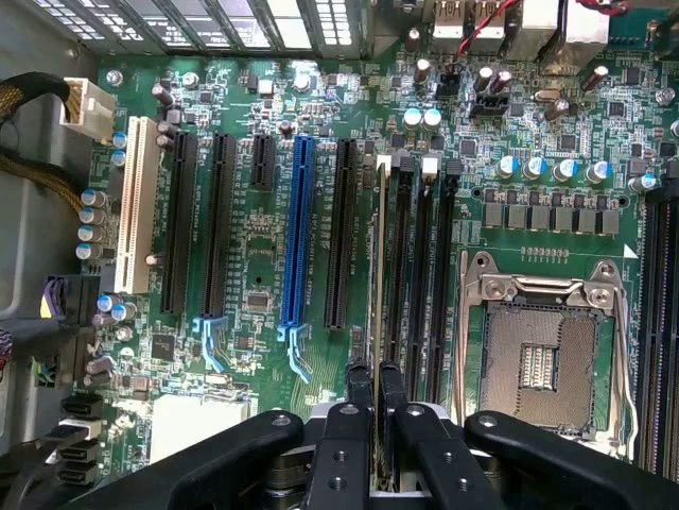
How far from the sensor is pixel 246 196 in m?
0.210

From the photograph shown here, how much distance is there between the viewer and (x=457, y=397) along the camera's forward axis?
19.4 centimetres

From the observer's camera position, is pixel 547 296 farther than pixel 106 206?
No

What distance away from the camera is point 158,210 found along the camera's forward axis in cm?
21.3

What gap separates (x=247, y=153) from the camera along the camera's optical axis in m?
0.211

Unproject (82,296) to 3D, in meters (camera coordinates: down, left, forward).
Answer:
(0.018, 0.126, 0.203)

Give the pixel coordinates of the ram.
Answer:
(380, 266)

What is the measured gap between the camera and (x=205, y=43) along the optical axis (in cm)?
20.4

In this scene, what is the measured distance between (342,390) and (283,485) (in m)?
0.107

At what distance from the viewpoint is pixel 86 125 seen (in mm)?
198

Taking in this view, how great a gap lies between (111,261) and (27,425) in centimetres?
8.9

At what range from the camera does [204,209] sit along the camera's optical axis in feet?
0.697

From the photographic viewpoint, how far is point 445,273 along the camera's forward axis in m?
0.194

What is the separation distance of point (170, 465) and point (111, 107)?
7.77 inches

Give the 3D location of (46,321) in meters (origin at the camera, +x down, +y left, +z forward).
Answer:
(0.023, 0.112, 0.158)

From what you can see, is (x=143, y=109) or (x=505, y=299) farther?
(x=143, y=109)

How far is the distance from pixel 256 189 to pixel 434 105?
0.316ft

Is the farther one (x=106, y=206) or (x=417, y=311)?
(x=106, y=206)
